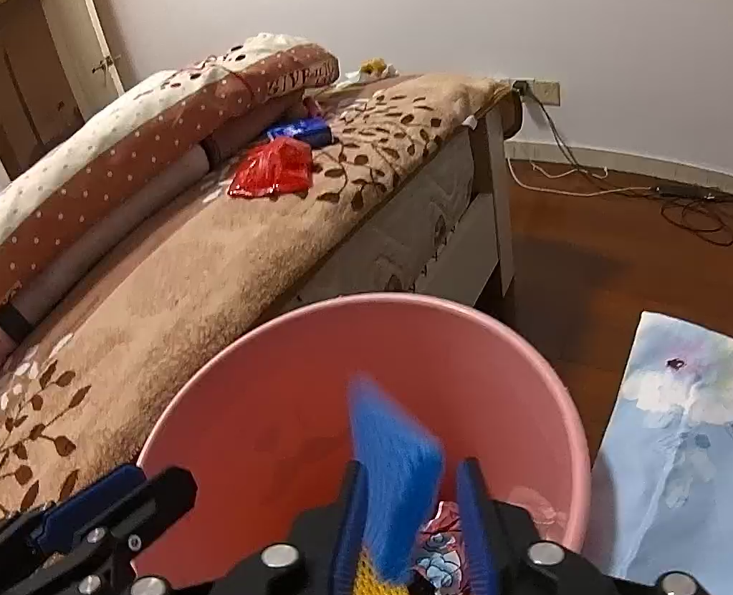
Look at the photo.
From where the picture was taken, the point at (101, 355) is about 34 centimeters away.
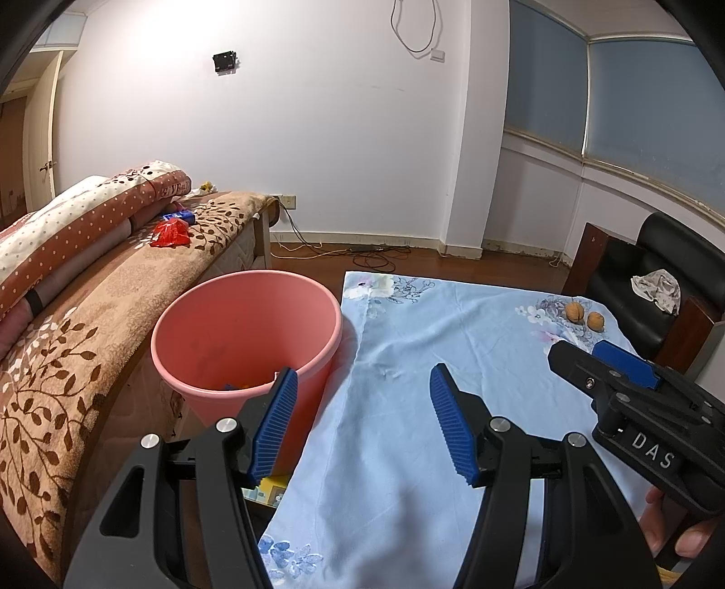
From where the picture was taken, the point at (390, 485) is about 18 centimeters away.
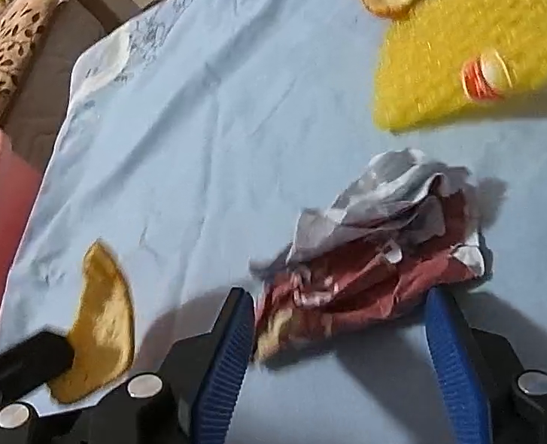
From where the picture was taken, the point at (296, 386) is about 14 centimeters away.
